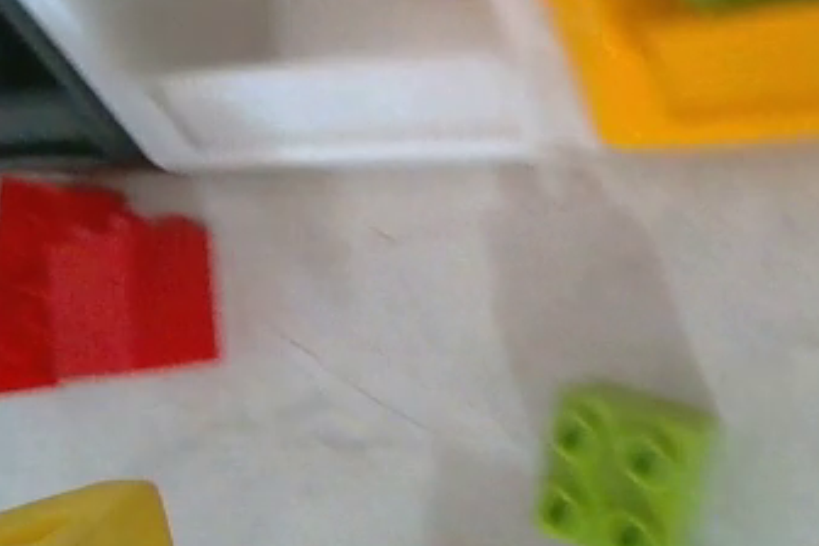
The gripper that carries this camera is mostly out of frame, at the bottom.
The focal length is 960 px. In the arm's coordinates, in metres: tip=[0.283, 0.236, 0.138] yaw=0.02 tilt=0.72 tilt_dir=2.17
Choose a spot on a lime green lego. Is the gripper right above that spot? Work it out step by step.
Lime green lego: pixel (630, 454)
Spot straight below the gripper: (781, 395)
Error right in the image ≈ -0.027 m
Error up in the image ≈ -0.010 m
Image right, in the arm's axes = (cos(yaw), sin(yaw)) = (cos(0.02), sin(0.02)) = (1.000, 0.020)
Image up, in the arm's axes = (-sin(yaw), cos(yaw)) = (-0.020, 1.000)
Move = error right × image right + error up × image up = -0.027 × (1.000, 0.020) + (-0.010) × (-0.020, 1.000) = (-0.027, -0.011) m
Goal = tip + move = (0.283, 0.236) + (-0.027, -0.011) = (0.256, 0.225) m
Length of the move = √((-0.027)² + (-0.011)²) = 0.029 m
Lined up (within 0.02 m)? 0.029 ≥ 0.02, so no
